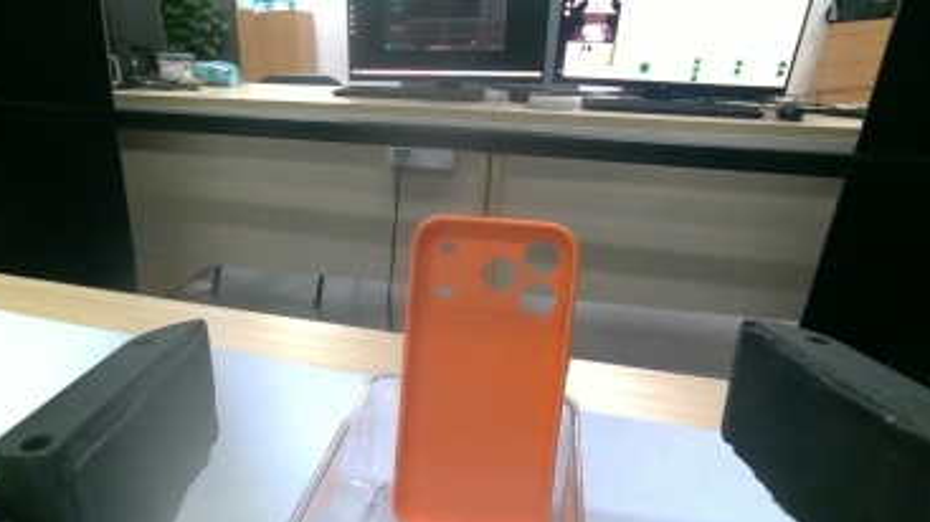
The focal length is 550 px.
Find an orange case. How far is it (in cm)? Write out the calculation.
Position in the image: (490, 307)
Opposite edges: (403, 373), (564, 388)
Span in pixels = sqrt((564 - 403)**2 + (388 - 373)**2) = 162 px
Real span ~ 7.5 cm
Depth = focal length * real span / span in pixels = 550 * 7.5 / 162 = 25.5 cm
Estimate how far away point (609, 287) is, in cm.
149.0
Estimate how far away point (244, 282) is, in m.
2.20
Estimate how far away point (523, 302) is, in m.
0.25
